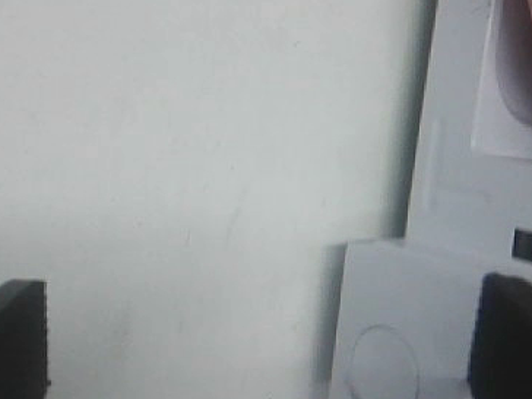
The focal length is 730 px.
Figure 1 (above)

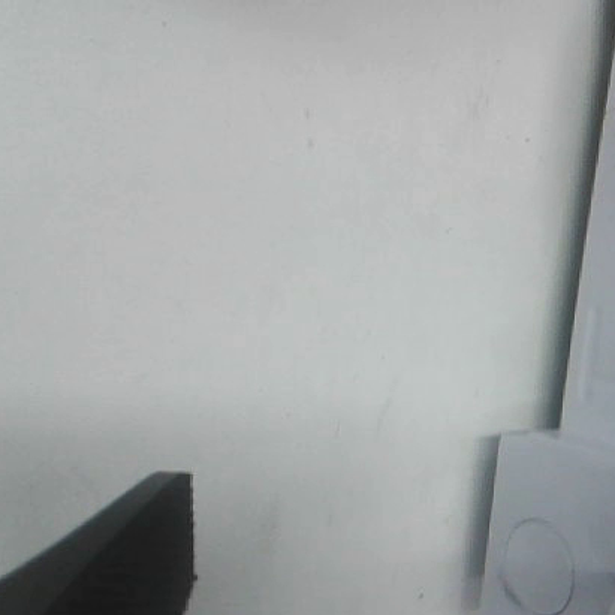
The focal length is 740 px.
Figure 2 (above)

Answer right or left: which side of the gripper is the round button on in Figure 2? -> Right
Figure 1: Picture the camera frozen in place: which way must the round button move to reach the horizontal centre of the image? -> Left
